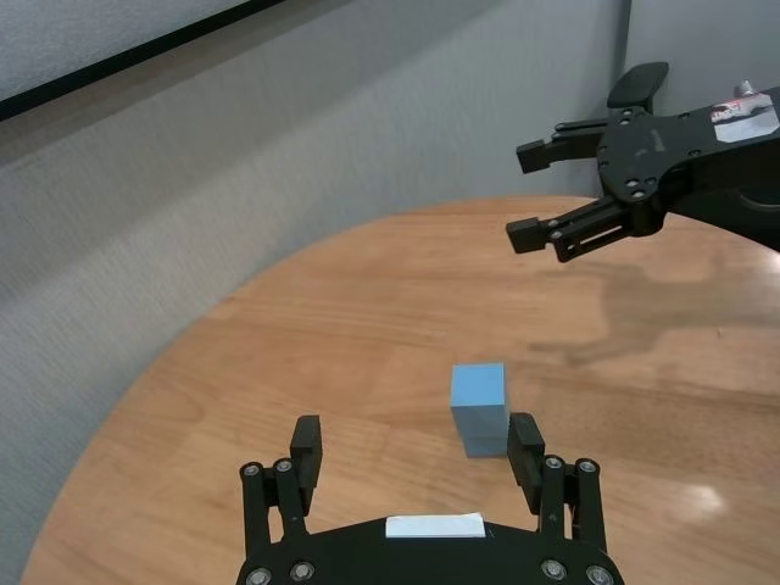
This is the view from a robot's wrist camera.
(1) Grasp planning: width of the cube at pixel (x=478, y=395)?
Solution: 3.0cm
